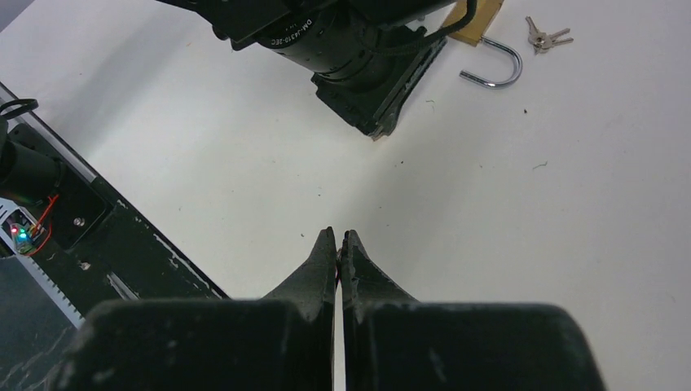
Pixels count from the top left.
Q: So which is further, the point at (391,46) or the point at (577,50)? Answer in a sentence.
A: The point at (577,50), it's more distant.
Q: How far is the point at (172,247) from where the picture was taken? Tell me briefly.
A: About 39.6 cm.
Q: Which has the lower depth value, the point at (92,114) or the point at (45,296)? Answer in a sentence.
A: The point at (45,296) sits closer.
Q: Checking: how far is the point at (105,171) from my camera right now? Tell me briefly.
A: Maybe 43.8 cm.
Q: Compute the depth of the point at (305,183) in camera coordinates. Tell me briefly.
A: Around 39.5 cm.
